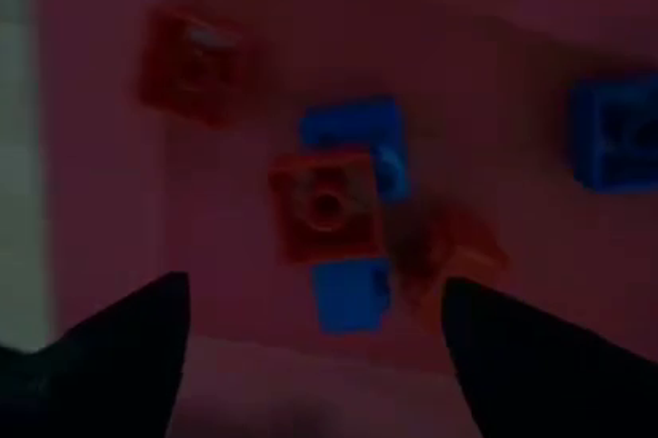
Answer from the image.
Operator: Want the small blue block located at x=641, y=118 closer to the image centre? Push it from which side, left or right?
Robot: Right.
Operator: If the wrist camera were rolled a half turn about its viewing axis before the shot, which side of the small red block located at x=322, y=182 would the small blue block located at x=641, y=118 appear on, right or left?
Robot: Left.
